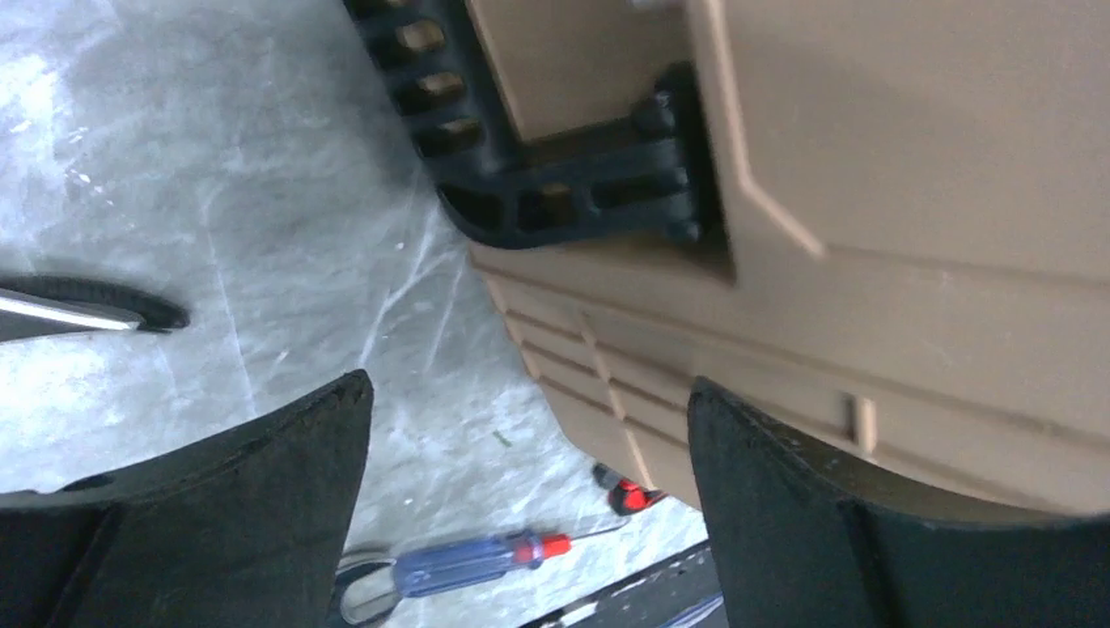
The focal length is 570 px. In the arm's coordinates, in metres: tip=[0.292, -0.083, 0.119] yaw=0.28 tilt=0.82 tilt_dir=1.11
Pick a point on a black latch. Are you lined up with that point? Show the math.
Black latch: at (576, 198)
Where the gripper would land if lowered straight down: (384, 291)
Gap right in the image ≈ 0.010 m
Gap up in the image ≈ 0.048 m
Image right, in the arm's axes = (cos(yaw), sin(yaw)) = (cos(0.28), sin(0.28)) = (0.961, 0.276)
Image up, in the arm's axes = (-sin(yaw), cos(yaw)) = (-0.276, 0.961)
Move = gap right × image right + gap up × image up = 0.010 × (0.961, 0.276) + 0.048 × (-0.276, 0.961) = (-0.004, 0.049) m
New position = tip + move = (0.292, -0.083) + (-0.004, 0.049) = (0.288, -0.034) m
Distance to move = √((-0.004)² + 0.049²) = 0.049 m
Lined up (within 0.02 m)? 0.049 ≥ 0.02, so no
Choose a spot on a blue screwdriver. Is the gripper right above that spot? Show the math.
Blue screwdriver: at (458, 565)
Where the gripper would land if lowered straight down: (384, 291)
Gap right in the image ≈ 0.025 m
Gap up in the image ≈ -0.149 m
Image right, in the arm's axes = (cos(yaw), sin(yaw)) = (cos(0.28), sin(0.28)) = (0.961, 0.276)
Image up, in the arm's axes = (-sin(yaw), cos(yaw)) = (-0.276, 0.961)
Move = gap right × image right + gap up × image up = 0.025 × (0.961, 0.276) + (-0.149) × (-0.276, 0.961) = (0.065, -0.136) m
New position = tip + move = (0.292, -0.083) + (0.065, -0.136) = (0.357, -0.219) m
Distance to move = √(0.065² + (-0.136)²) = 0.151 m
Lined up (within 0.02 m)? 0.151 ≥ 0.02, so no
